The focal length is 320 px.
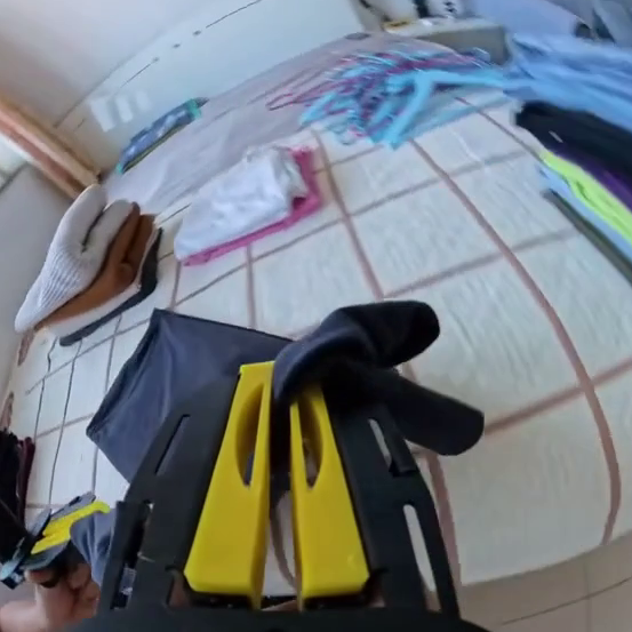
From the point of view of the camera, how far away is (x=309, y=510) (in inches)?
2.51

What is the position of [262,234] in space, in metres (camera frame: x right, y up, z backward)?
(-0.092, 0.146, -0.570)

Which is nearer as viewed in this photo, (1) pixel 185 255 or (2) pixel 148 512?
(2) pixel 148 512

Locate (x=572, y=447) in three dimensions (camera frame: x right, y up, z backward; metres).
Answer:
(0.247, -0.102, -0.232)

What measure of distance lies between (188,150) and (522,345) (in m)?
1.298

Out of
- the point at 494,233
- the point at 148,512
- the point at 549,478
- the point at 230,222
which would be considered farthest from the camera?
the point at 230,222

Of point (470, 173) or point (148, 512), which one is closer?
point (148, 512)

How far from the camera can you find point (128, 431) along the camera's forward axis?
0.427 m

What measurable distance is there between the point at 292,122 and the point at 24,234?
140.2 cm

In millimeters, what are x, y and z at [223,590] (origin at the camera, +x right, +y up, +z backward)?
(-18, -52, -45)

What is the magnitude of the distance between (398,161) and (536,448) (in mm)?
512

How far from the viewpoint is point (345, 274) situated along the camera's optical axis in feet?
1.477

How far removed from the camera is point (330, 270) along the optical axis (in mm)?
466

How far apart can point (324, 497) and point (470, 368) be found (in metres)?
0.292

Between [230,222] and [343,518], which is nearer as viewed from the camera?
[343,518]

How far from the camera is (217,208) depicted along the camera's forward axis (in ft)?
1.963

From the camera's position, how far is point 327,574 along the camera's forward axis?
5.0 cm

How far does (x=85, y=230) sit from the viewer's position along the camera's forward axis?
0.576m

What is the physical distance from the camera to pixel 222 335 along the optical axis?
459 mm

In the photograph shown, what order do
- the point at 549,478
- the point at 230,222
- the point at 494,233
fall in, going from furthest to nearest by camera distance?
the point at 230,222 > the point at 494,233 > the point at 549,478

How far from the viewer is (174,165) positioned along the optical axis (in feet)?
3.673

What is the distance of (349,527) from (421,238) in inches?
16.97

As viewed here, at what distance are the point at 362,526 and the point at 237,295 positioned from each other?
19.03 inches
